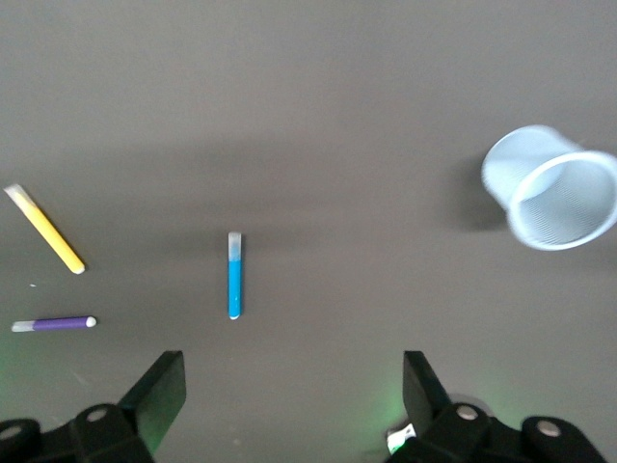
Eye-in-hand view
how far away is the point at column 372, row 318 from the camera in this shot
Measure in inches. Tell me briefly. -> 20.3 inches or so.
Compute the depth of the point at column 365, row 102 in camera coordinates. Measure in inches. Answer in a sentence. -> It's roughly 14.9 inches from the lens.
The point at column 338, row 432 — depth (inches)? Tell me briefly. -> Estimated at 25.4 inches.
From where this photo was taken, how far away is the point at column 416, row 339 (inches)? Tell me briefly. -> Estimated at 20.8 inches.
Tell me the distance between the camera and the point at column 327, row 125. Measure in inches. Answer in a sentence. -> It's 15.4 inches away.
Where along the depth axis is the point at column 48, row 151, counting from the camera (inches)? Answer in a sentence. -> That's 16.9 inches.
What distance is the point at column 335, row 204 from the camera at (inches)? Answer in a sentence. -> I'd estimate 17.2 inches.
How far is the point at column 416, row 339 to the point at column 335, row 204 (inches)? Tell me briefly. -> Looks like 9.4 inches.
